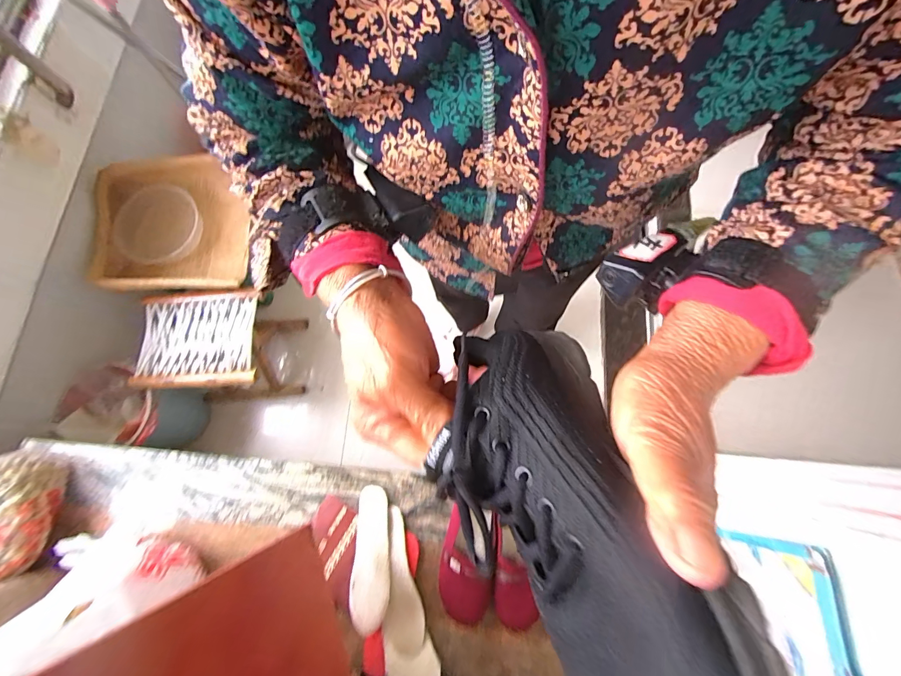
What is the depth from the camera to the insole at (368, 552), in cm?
67.3
